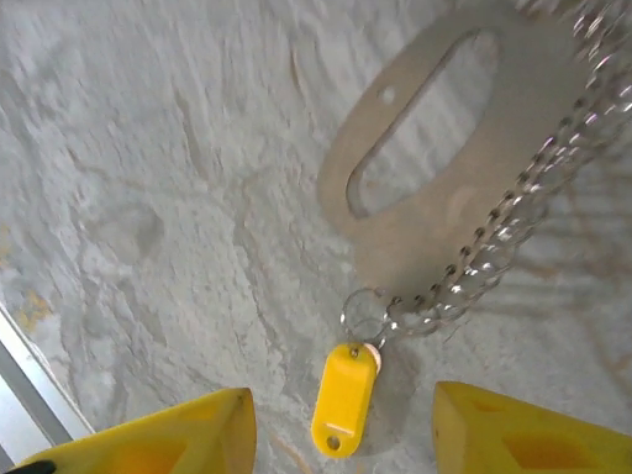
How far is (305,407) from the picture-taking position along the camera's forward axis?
0.694 ft

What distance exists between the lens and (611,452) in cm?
6.4

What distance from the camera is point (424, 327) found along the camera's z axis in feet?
0.68

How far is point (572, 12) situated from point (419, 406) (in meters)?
0.18

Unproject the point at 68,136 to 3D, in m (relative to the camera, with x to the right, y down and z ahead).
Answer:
(-0.122, -0.050, 0.241)

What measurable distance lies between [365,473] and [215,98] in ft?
0.60

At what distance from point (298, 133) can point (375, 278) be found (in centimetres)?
7.5

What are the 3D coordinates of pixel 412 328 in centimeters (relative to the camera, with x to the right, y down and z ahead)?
(4.2, 4.0, 20.7)

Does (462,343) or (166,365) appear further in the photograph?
(166,365)

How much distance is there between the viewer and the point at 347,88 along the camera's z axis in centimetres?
22.0

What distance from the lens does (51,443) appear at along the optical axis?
230 mm

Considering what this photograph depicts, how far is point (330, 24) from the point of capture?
22.4 centimetres

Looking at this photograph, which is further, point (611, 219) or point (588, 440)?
point (611, 219)

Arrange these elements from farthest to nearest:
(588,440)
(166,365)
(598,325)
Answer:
(166,365) > (598,325) > (588,440)

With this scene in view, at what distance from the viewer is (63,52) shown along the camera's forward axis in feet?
0.81

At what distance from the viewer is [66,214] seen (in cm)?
23.7

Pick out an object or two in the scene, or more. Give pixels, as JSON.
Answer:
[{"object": "small ring", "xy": [364, 310]}]

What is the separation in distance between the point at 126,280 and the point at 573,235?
0.20 m
